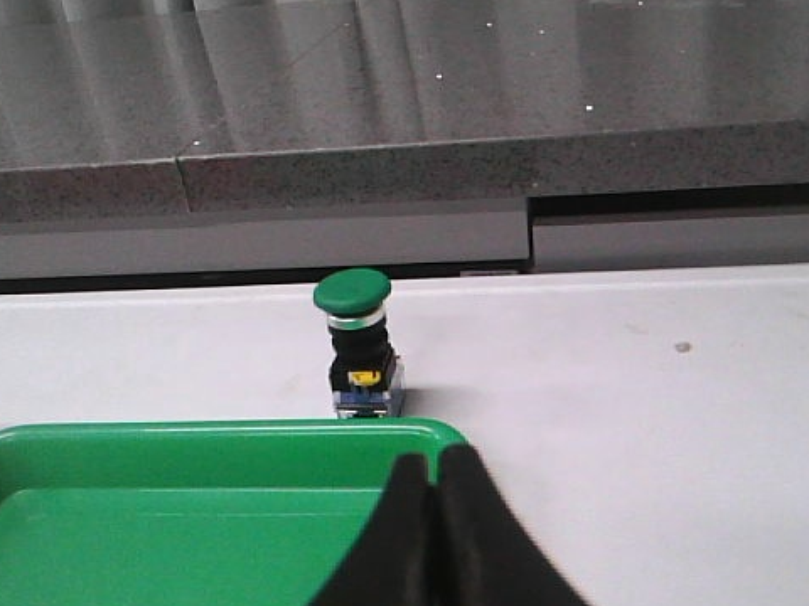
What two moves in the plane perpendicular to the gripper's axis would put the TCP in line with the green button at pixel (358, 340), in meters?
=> The alignment correction needed for the green button at pixel (358, 340) in gripper coordinates is 0.04 m to the left and 0.09 m down.
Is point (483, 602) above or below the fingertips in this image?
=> Point (483, 602) appears below the fingertips in the image.
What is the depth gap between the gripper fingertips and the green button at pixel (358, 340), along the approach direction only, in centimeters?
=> The green button at pixel (358, 340) lies ahead of the gripper tips, along the gripper axis, by 27 cm.
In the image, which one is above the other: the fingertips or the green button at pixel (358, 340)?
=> In the image, the green button at pixel (358, 340) is above the fingertips.
